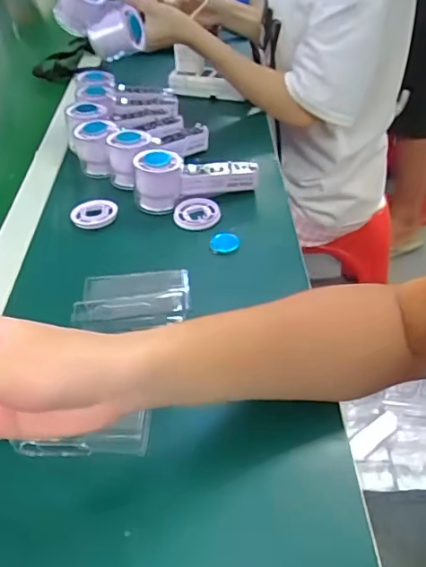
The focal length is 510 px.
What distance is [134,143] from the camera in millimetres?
608

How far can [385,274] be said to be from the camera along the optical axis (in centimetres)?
130.2

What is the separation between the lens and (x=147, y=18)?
0.720 meters

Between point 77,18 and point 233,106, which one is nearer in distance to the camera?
point 77,18

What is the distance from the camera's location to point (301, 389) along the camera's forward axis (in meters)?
0.374

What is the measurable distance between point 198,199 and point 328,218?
0.398 m

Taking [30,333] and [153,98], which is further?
[153,98]

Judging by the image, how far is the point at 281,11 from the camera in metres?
0.821

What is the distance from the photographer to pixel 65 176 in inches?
25.96

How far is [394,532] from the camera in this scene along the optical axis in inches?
18.98

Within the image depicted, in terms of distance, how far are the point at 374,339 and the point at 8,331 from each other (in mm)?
251

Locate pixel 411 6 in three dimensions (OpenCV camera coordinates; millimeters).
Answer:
(303, -424, 764)

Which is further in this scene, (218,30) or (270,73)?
(218,30)

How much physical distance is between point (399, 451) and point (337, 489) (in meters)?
0.572

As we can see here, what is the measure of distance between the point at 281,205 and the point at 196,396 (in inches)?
13.45

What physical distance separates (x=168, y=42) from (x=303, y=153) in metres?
0.278

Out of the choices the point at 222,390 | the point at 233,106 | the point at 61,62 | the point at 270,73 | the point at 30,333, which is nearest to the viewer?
the point at 30,333

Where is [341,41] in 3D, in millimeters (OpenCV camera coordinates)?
(176, -333, 687)

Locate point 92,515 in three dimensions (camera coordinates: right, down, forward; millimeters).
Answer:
(-82, 158, 350)

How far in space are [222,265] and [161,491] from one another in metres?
0.284

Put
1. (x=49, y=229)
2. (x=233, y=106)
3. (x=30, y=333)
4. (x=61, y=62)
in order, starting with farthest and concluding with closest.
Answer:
1. (x=61, y=62)
2. (x=233, y=106)
3. (x=49, y=229)
4. (x=30, y=333)

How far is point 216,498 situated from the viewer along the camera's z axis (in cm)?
35.6

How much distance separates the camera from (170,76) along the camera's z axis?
0.855 meters
